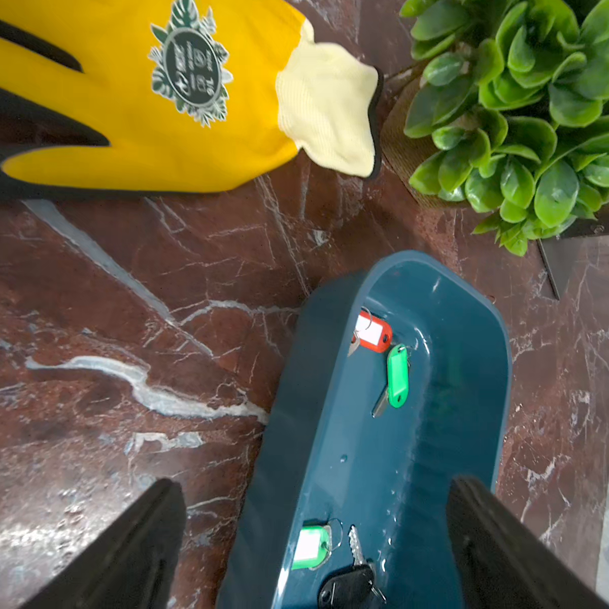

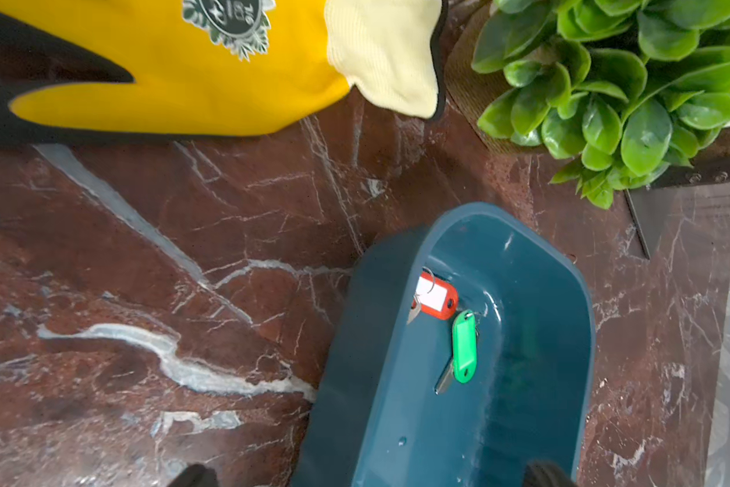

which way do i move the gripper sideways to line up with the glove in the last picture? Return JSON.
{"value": "left"}
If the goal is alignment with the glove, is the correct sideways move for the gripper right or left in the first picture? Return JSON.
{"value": "left"}
